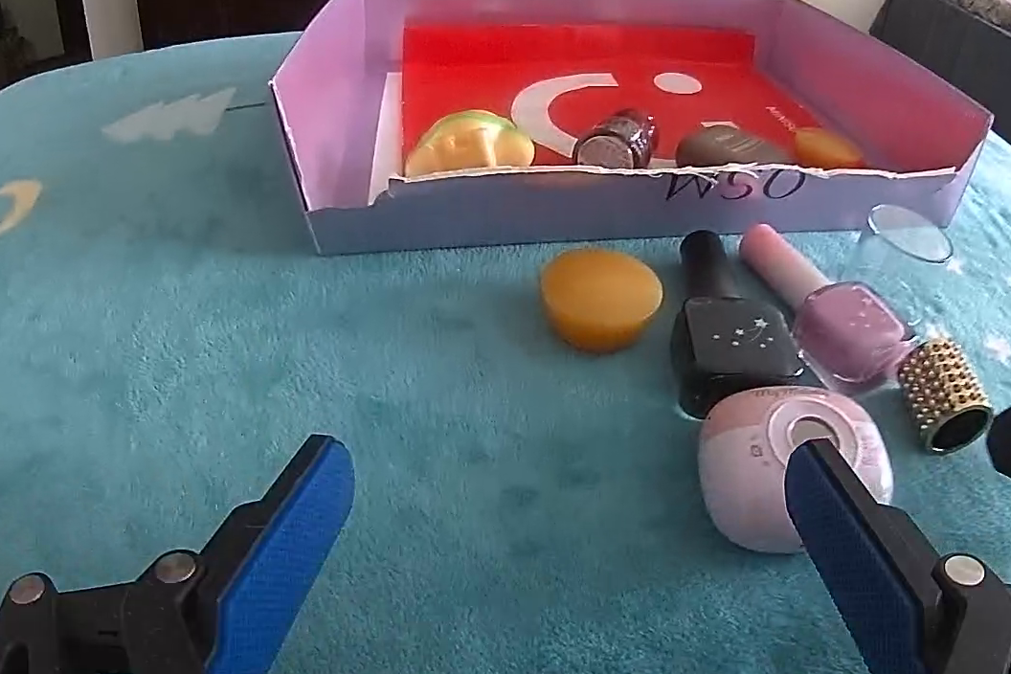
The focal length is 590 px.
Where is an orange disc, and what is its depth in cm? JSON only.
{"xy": [600, 300], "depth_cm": 17.5}
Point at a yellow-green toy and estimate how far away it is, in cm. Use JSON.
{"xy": [471, 142], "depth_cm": 20.1}
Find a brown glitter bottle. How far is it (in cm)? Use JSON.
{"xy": [619, 139], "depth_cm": 23.3}
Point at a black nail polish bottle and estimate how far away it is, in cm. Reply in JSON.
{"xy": [730, 343], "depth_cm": 16.0}
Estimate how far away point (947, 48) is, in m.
1.118
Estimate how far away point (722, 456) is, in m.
0.131
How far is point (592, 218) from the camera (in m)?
0.211
